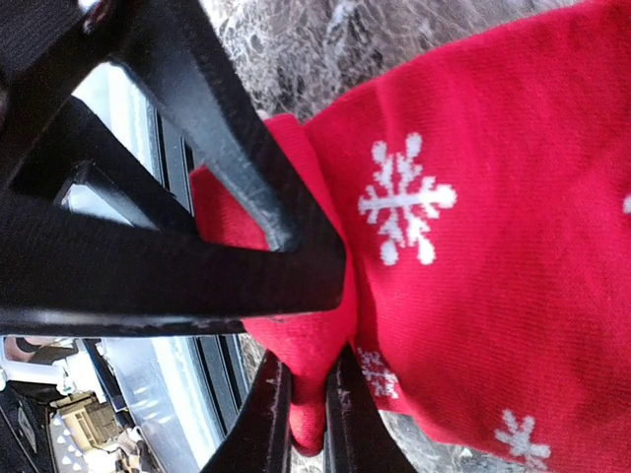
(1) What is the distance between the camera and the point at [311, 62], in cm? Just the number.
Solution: 8.0
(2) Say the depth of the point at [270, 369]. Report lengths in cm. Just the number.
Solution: 6.4
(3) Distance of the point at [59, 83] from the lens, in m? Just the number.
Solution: 0.032
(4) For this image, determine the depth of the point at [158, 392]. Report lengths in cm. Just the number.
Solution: 27.1
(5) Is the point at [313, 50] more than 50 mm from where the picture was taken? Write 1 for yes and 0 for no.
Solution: 1
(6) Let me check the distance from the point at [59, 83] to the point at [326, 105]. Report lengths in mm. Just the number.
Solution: 62
